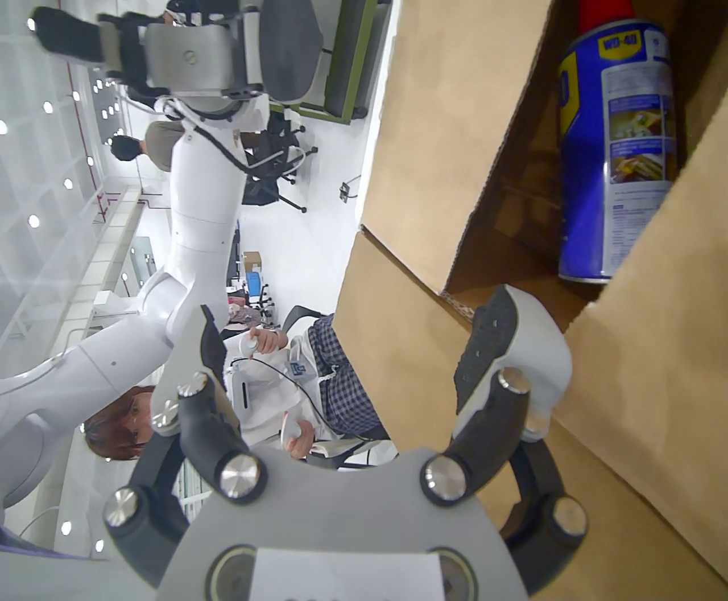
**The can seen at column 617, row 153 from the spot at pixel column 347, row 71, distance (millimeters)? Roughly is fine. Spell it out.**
One thousand five hundred fifty millimetres

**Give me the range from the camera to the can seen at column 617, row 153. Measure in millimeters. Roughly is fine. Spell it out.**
One hundred forty-five millimetres

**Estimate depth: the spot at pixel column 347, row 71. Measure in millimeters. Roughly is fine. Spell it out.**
One thousand three hundred seven millimetres

